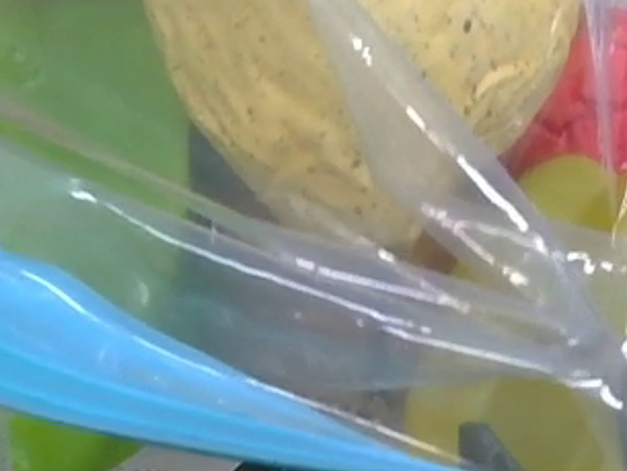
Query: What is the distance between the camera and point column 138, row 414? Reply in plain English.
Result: The camera sees point column 138, row 414 at a depth of 0.084 meters.
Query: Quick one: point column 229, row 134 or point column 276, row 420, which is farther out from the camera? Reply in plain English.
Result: Comparing point column 229, row 134 and point column 276, row 420, the more distant object is point column 229, row 134.
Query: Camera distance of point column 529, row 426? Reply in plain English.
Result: Looking through the camera, point column 529, row 426 is about 0.121 meters away.
